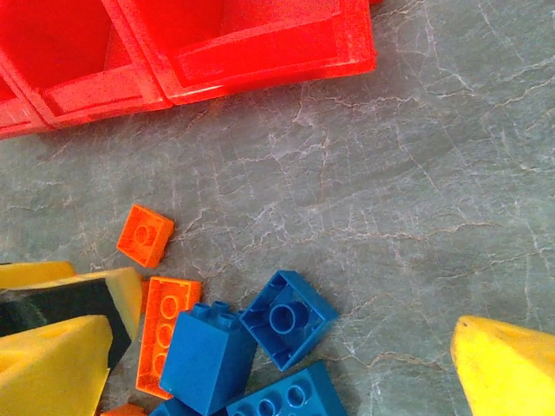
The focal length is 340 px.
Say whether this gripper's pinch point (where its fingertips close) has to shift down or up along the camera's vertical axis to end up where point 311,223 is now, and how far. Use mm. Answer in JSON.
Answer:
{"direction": "up", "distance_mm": 26}

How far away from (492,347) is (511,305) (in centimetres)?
7.3

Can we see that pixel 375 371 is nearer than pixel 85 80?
Yes

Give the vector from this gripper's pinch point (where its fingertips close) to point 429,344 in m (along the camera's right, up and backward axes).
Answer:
(0.064, -0.025, -0.052)

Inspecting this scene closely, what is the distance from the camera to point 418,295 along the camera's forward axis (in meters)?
0.15

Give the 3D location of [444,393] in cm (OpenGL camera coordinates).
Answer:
(6.8, -7.8, -13.9)

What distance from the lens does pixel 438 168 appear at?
0.16 m

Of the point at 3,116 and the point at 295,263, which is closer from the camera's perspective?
the point at 295,263

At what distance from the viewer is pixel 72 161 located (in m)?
0.29

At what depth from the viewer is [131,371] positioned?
216 millimetres

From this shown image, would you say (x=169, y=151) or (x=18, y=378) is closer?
(x=18, y=378)

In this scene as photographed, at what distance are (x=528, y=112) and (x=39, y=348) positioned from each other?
187 mm

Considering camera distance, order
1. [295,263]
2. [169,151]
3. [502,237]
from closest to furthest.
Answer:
[502,237] → [295,263] → [169,151]

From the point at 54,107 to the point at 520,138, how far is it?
0.941 ft

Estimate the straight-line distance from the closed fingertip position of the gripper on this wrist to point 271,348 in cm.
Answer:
6.6

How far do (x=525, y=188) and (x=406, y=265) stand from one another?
5.8 centimetres

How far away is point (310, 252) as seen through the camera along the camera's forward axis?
177 millimetres

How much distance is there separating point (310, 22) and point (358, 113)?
5.3 centimetres

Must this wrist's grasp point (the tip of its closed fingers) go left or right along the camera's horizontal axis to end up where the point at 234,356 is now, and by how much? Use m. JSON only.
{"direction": "left", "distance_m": 0.022}

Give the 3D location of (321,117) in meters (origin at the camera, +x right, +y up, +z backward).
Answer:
(0.022, 0.049, -0.189)

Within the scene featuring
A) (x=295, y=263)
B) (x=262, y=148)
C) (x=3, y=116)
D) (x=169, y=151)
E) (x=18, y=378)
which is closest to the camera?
(x=18, y=378)

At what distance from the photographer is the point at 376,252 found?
162mm

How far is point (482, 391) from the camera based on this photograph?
0.266 ft

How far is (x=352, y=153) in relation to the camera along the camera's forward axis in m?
0.18

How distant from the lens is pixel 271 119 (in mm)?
203

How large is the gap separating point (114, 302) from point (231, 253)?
0.07 m

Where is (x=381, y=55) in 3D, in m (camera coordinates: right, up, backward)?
(0.053, 0.080, -0.179)
